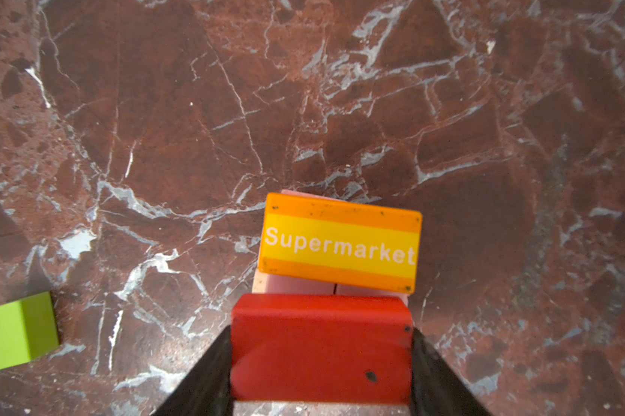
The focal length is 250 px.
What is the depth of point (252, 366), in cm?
8.3
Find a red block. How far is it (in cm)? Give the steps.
Location: (315, 347)
Edge pixels: (232, 346), (410, 351)
Size in pixels = √((410 - 232)² + (351 - 346)²) = 178 px
Physical size ≈ 5.8 cm
Distance = focal length · physical size / size in pixels = 250 · 5.8 / 178 = 8.1 cm
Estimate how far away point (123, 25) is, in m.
0.149
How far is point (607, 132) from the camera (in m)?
0.131
